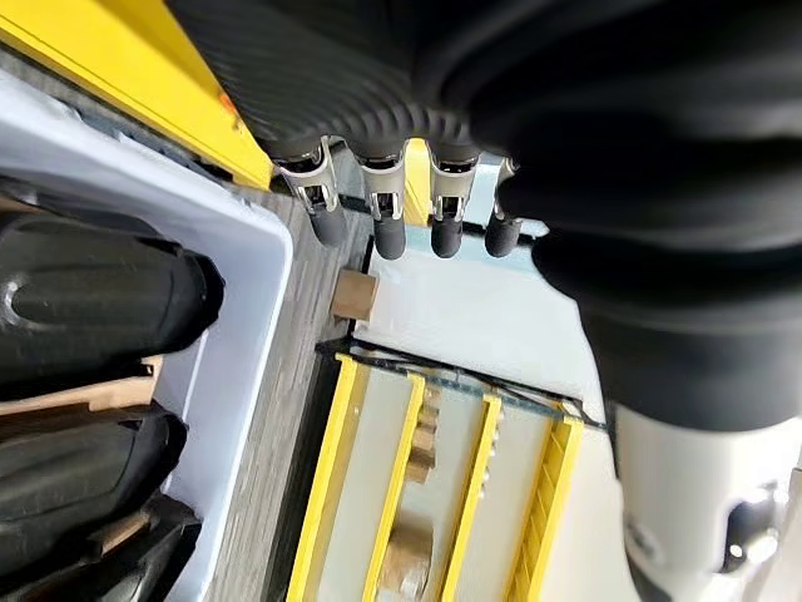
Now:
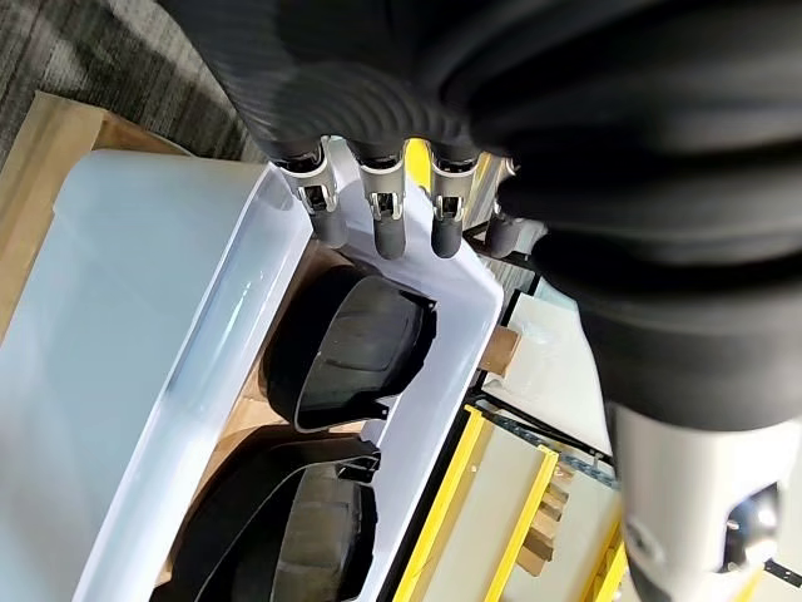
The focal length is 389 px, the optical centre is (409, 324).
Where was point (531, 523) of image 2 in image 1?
[412, 442]
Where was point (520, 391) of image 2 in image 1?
[386, 331]
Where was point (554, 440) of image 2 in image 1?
[422, 367]
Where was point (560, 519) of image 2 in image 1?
[436, 432]
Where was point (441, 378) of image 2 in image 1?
[245, 326]
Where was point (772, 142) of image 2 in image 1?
on the gripper
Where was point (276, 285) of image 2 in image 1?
out of view
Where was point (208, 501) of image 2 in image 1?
out of view
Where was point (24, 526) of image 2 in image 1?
out of view
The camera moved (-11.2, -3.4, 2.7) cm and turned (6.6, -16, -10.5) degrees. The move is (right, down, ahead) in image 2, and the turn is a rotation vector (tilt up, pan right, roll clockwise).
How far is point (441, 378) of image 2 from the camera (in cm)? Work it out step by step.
In image 1: (245, 326)
Lens distortion: small
Without the rotation = (245, 326) rotated by (-6.6, 16, 10.5) degrees = (360, 351)
Disparity in x = 360 − 441 = -81 px
Pixels from centre = 360 − 409 = -49 px
Depth = (focal length × move right − pixels from centre × move ahead) / disparity = (389 × (-11.2) − (-49) × 2.7) / (-81) = (-4356.8 − (-132.3)) / (-81) = -4224.5 / (-81) = 52.2 cm
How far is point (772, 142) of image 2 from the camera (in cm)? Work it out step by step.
In image 1: it moves with the camera, so can't triangulate
Estimated depth ≈ 4.2 cm
